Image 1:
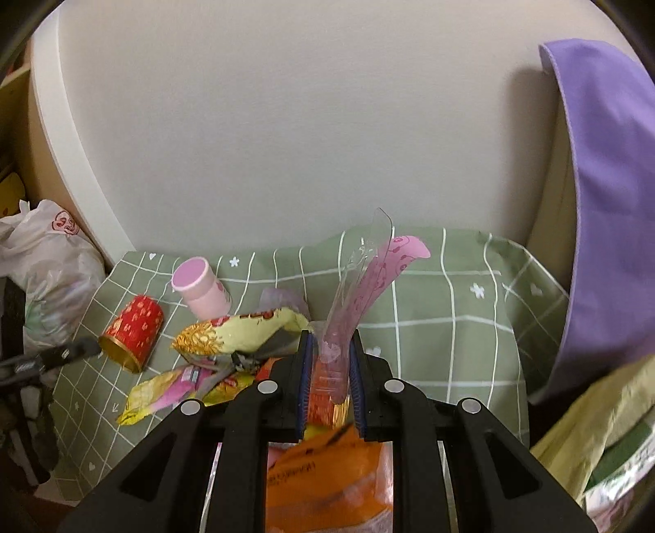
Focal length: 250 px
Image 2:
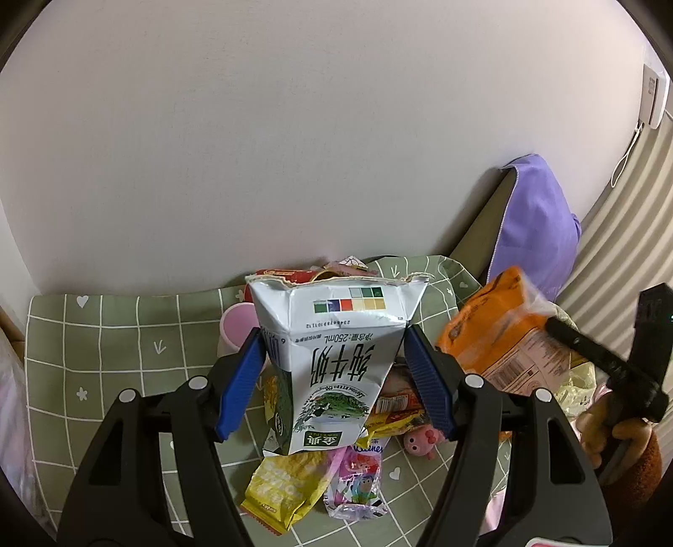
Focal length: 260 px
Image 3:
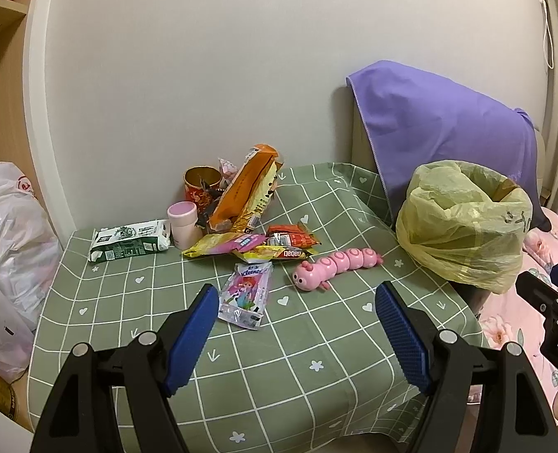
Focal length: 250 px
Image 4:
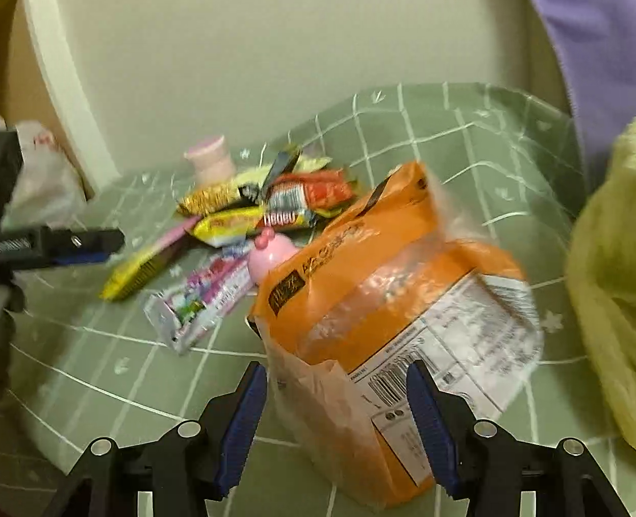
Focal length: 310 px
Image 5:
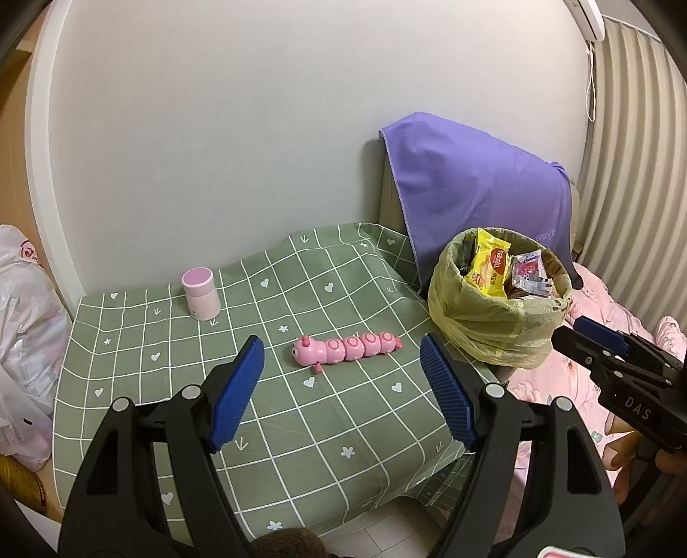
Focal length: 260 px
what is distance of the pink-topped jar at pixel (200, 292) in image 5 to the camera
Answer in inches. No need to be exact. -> 13 inches
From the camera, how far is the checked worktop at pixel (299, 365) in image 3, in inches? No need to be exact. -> 9 inches
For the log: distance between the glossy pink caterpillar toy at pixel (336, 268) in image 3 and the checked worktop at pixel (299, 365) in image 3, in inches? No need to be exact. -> 6 inches
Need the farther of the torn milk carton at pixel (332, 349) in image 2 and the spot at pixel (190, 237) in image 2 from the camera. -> The spot at pixel (190, 237) in image 2
